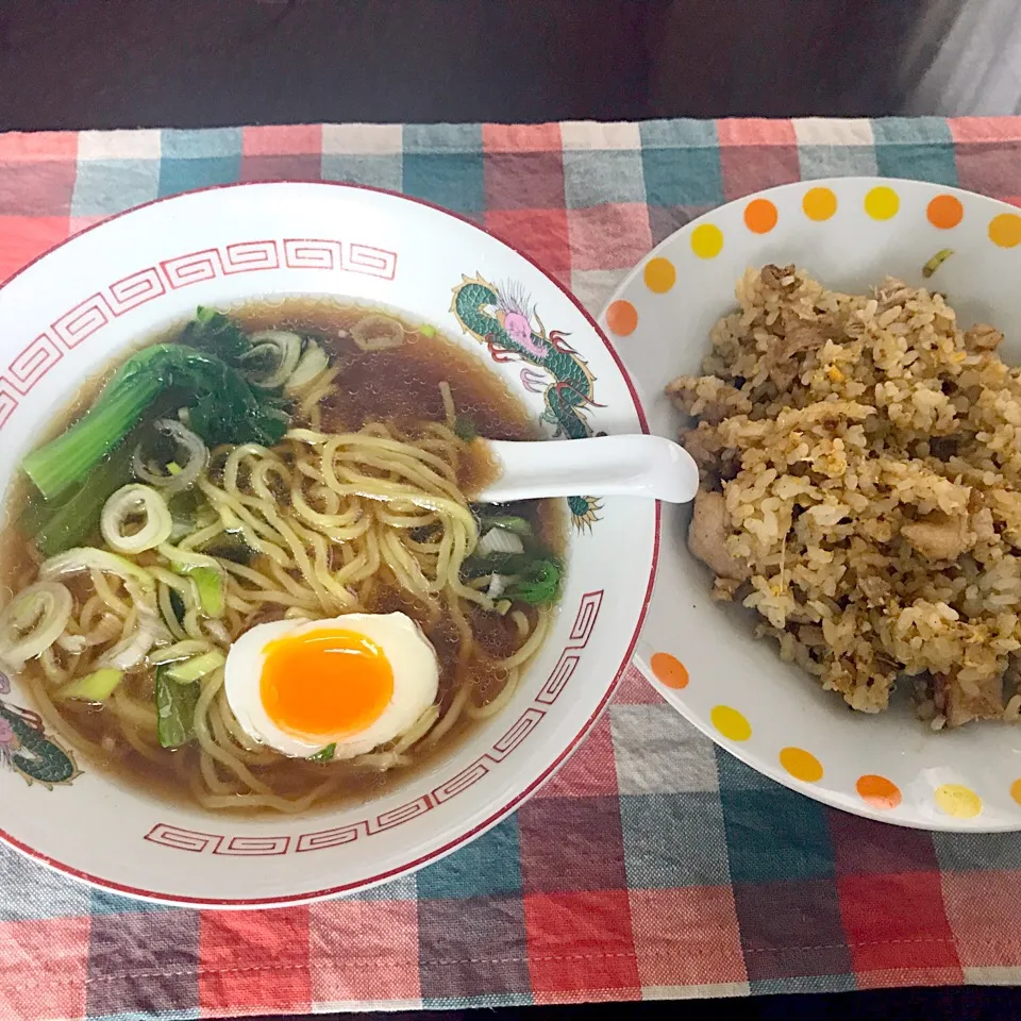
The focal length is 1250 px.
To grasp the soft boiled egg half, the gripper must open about 3.8 centimeters.
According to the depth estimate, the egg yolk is 34.7 centimeters from the camera.
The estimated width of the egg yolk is 2.9 centimeters.
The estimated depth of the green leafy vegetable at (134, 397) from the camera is 36.4 centimeters.
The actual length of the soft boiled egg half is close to 5.9 centimeters.
